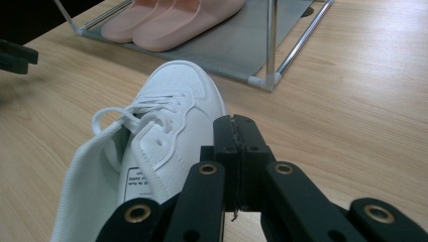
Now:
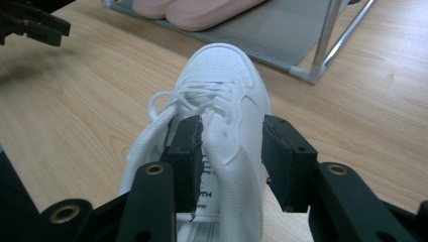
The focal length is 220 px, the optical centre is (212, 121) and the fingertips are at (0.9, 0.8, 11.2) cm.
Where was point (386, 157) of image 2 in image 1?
[337, 154]
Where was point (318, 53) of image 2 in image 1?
[268, 62]
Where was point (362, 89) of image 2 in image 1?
[315, 92]
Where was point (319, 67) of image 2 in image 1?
[273, 74]
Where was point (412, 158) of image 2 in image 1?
[360, 153]
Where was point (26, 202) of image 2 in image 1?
out of view
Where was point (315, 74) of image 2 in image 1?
[270, 81]
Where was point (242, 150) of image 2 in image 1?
[177, 156]
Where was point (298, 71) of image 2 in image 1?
[255, 80]
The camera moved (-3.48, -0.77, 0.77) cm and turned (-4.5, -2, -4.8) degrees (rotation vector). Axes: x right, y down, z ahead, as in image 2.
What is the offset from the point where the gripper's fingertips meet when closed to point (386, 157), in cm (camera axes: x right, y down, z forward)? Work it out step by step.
Match in image 1: (337, 154)
Lens distortion: small
Corrected for the turn = (337, 154) rotated by (4.5, 2, 4.8) degrees = (343, 148)
Disparity in x = 343 - 386 = -43 px
Pixels from centre = 343 - 212 = 131 px
Depth = (focal length * move right - pixels from centre * move ahead) / disparity = (220 * (-3.48) - 131 * 0.77) / (-43) = (-765.6 - 100.87) / (-43) = -866.47 / (-43) = 20.2 cm
Right of the camera ≈ 16.1 cm
Down from the camera ≈ 3.4 cm
From the fingertips = (right, down, depth) - fingertips = (16.1, 3.4, 20.2) - (0.9, 0.8, 11.2) = (15.2, 2.6, 9.0) cm
Between the fingers? no
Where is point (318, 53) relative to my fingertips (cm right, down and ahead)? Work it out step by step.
Match in image 1: (268, 62)
Lens distortion: small
Corrected for the turn = (268, 62) rotated by (4.5, 2, 4.8) degrees = (283, 48)
Disparity in x = 283 - 318 = -35 px
Pixels from centre = 283 - 212 = 71 px
Depth = (focal length * move right - pixels from centre * move ahead) / disparity = (220 * (-3.48) - 71 * 0.77) / (-35) = (-765.6 - 54.67) / (-35) = -820.27 / (-35) = 23.4 cm
Right of the camera = (x - centre x) * depth / focal length = (318 - 212) * 23.4 / 220 = 11.3 cm
Down from the camera = (y - centre y) * depth / focal length = (53 - 121) * 23.4 / 220 = -7.2 cm
From the fingertips = (right, down, depth) - fingertips = (11.3, -7.2, 23.4) - (0.9, 0.8, 11.2) = (10.4, -8.0, 12.2) cm
Between the fingers? no
